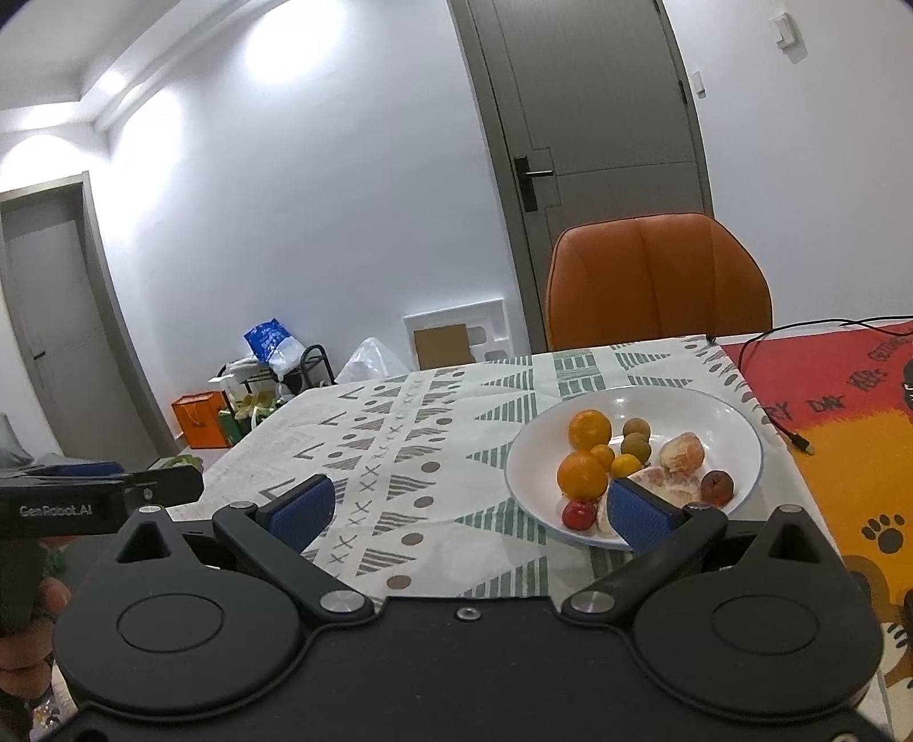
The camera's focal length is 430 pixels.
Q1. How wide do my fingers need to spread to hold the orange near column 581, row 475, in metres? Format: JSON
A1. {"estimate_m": 0.035}

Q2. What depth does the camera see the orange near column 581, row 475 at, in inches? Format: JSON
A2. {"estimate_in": 11.9}

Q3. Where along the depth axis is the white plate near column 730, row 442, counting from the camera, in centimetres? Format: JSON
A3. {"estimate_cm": 29.7}

